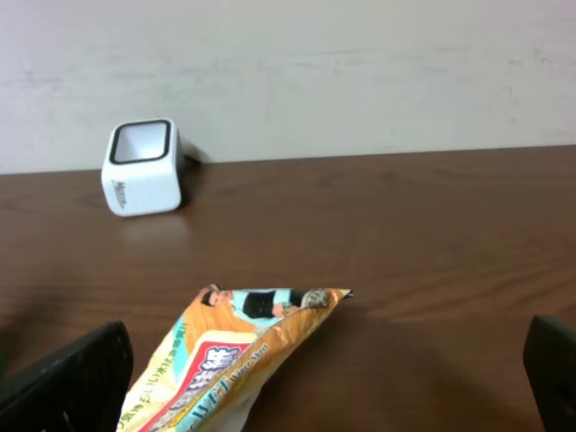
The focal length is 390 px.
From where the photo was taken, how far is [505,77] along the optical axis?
0.522m

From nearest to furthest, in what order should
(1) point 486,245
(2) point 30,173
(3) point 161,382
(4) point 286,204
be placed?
(3) point 161,382, (1) point 486,245, (4) point 286,204, (2) point 30,173

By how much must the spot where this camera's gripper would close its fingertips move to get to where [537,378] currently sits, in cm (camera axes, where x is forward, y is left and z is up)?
(-0.8, -5.1, -0.4)

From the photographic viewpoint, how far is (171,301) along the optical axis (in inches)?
14.16

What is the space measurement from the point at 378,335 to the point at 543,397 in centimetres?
21.8

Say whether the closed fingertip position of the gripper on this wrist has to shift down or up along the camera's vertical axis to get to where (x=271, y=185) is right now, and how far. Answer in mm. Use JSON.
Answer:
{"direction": "up", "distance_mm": 76}

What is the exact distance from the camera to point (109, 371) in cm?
8.7

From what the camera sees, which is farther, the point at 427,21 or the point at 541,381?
the point at 427,21

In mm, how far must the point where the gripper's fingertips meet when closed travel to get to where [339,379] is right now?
191

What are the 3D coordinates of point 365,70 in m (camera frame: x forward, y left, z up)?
(0.533, -0.108, 0.203)

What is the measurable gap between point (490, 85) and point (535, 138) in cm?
11.8

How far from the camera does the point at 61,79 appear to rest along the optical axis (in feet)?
1.885

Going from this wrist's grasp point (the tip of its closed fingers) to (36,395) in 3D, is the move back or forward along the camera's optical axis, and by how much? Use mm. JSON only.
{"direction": "back", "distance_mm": 25}

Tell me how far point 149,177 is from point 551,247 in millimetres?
439

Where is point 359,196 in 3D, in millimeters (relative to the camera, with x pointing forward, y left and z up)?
(488, -91, 25)

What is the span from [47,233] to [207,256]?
0.222 m

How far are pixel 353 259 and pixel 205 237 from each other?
0.170 metres

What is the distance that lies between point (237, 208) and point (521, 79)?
435mm

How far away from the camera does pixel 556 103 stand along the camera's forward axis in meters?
0.534

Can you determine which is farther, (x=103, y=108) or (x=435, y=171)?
(x=103, y=108)

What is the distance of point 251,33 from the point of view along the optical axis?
0.521 m

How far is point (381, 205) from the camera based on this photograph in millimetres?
462

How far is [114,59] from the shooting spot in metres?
0.553

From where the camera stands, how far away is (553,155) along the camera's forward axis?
1.741 feet

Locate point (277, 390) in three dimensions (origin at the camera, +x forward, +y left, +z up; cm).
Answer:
(26.7, 0.6, -11.9)

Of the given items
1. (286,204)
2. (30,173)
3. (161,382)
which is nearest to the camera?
(161,382)

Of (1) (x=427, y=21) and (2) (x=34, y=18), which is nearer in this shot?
(1) (x=427, y=21)
